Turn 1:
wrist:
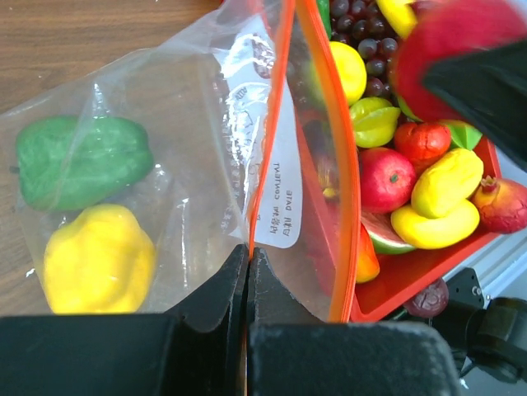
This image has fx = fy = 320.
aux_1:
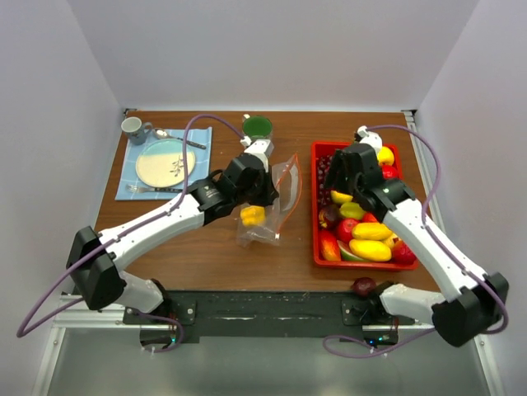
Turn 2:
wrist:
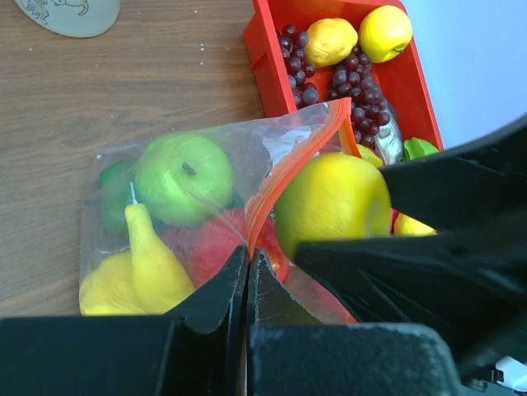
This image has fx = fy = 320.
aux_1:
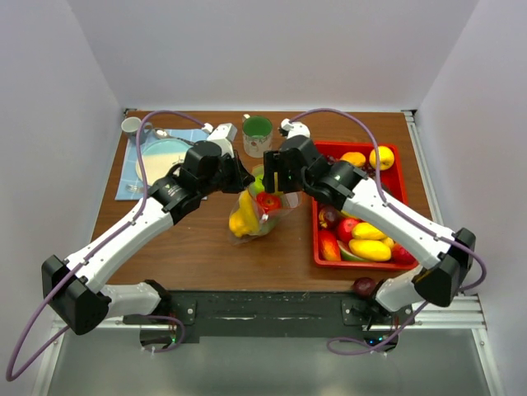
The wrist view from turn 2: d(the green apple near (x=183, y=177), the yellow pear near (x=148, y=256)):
6.1 cm
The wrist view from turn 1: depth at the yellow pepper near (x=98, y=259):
23.4 cm
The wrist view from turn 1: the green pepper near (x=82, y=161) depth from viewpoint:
25.6 cm
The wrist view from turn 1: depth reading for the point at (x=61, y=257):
23.2 cm
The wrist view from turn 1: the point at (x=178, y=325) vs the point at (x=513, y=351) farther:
the point at (x=513, y=351)
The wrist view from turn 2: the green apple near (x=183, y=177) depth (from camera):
23.2 cm
